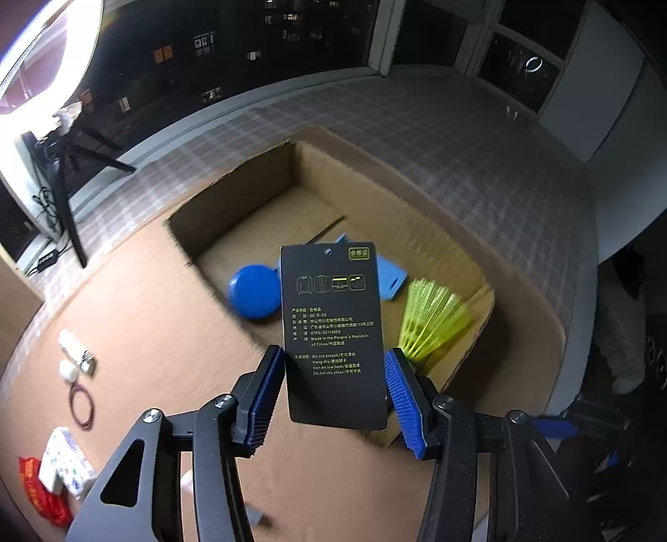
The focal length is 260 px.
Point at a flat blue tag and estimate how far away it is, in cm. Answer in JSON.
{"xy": [392, 275], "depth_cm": 24.2}
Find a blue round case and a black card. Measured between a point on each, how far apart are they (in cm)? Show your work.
Blue round case: at (254, 292), depth ≈ 21.8 cm
Black card: at (334, 325), depth ≈ 11.6 cm
Gap in the image plane ≈ 7.0 cm
Depth gap = 21.8 − 11.6 = 10.2 cm
Distance = √(gap in the image plane² + depth gap²) = √(7.0² + 10.2²) = 12.4 cm
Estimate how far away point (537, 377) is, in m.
0.215
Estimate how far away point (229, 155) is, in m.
0.326
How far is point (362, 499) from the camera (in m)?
0.164
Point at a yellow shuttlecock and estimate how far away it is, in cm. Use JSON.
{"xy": [434, 317], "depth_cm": 20.1}
